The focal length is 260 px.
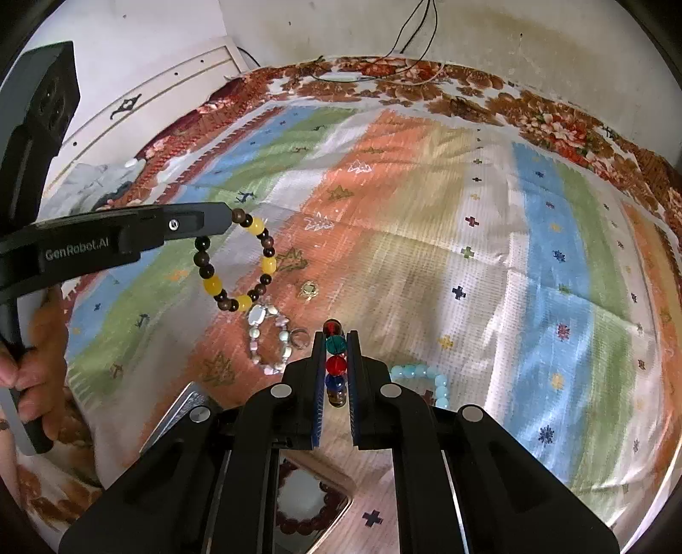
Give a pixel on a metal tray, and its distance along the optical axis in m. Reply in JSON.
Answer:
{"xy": [316, 499], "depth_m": 0.157}

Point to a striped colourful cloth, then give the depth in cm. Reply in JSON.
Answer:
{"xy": [426, 239], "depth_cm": 30.2}

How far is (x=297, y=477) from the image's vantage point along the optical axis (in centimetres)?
17.0

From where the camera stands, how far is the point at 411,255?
292mm

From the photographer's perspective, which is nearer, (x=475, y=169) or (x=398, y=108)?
(x=475, y=169)

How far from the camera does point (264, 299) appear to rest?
0.917 feet

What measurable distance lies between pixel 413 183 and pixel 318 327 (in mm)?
261

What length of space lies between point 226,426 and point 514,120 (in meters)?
0.82

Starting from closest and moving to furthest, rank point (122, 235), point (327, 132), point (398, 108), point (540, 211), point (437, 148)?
point (122, 235) → point (540, 211) → point (437, 148) → point (327, 132) → point (398, 108)

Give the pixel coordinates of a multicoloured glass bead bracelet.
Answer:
(336, 365)

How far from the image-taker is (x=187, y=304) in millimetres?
279

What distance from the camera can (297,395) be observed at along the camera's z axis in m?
0.08

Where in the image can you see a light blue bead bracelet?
[426, 377]

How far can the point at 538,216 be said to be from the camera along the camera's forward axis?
30.7cm

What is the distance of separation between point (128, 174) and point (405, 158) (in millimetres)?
717

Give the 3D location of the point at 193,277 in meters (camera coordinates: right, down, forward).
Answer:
(-0.190, -0.002, 0.304)

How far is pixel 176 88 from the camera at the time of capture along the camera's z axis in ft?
2.23

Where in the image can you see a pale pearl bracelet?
(269, 341)

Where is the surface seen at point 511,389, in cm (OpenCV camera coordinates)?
(16.2, 10.5, 19.4)

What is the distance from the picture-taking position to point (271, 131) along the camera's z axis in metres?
0.54

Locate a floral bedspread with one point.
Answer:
(554, 124)

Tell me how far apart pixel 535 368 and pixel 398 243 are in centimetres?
21.2

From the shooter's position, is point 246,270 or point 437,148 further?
point 437,148
